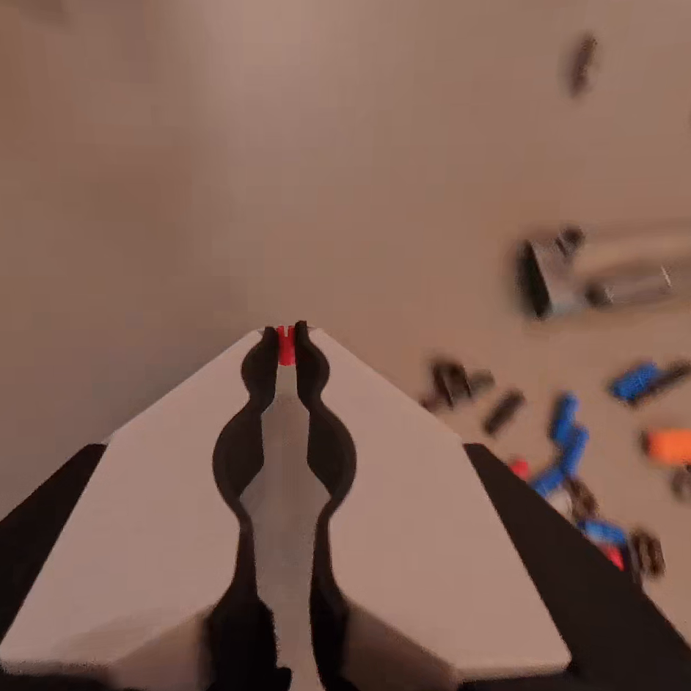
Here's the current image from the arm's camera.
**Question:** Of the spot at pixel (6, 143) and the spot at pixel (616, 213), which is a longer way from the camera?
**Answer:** The spot at pixel (616, 213)

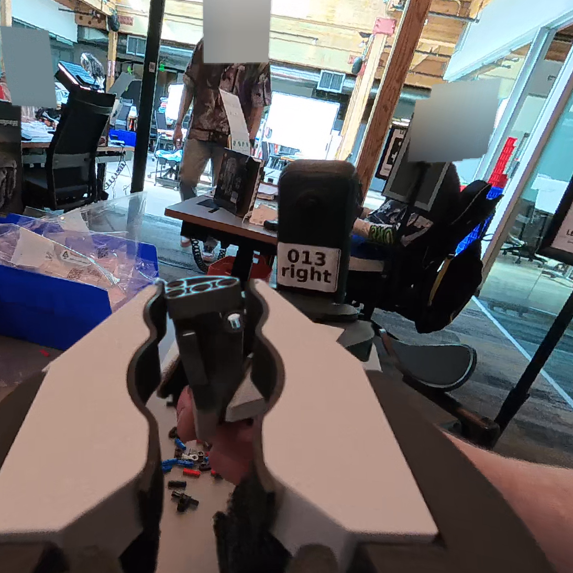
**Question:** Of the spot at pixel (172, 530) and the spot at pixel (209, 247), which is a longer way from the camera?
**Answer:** The spot at pixel (209, 247)

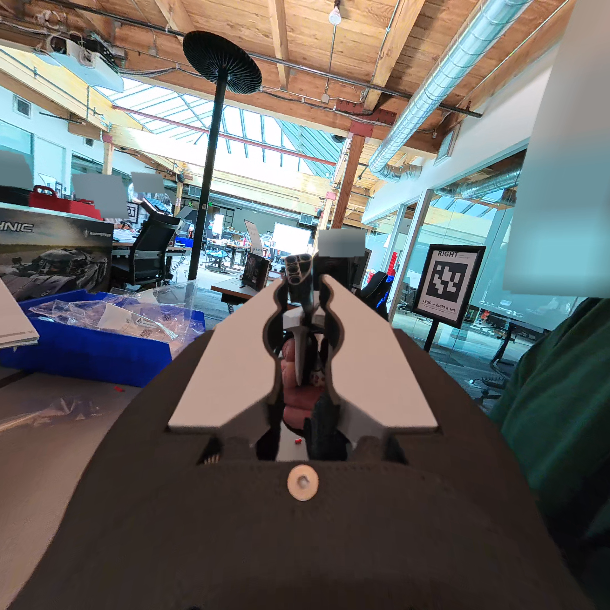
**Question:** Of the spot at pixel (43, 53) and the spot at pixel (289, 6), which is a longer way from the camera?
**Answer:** The spot at pixel (43, 53)

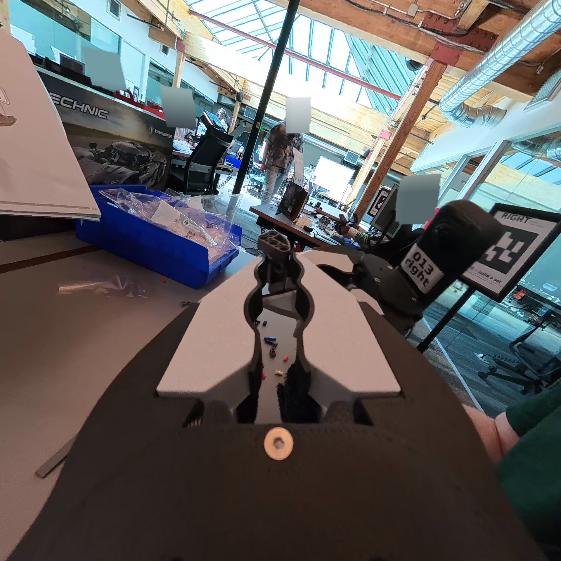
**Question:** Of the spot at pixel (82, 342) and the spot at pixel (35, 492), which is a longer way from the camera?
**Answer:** The spot at pixel (82, 342)

